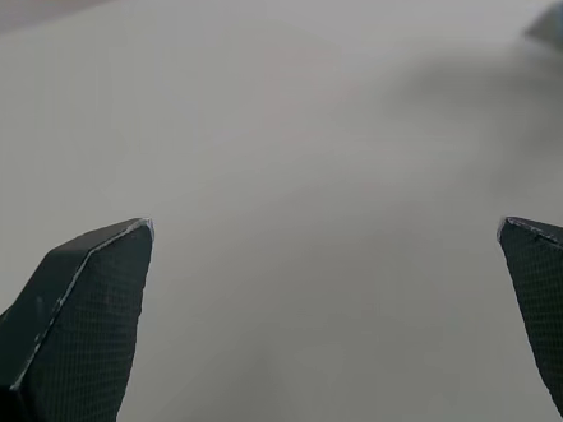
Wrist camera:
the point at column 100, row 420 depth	2.9 inches
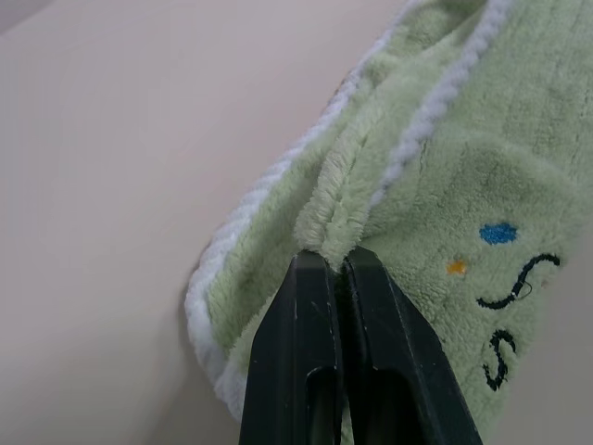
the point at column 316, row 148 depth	4.8 inches
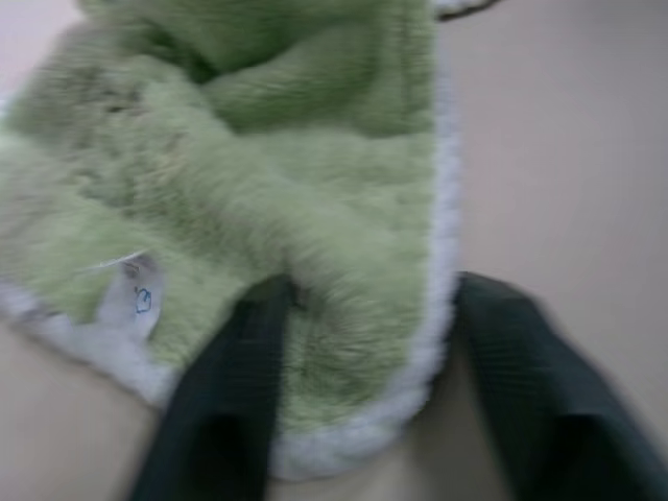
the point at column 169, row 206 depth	4.5 inches
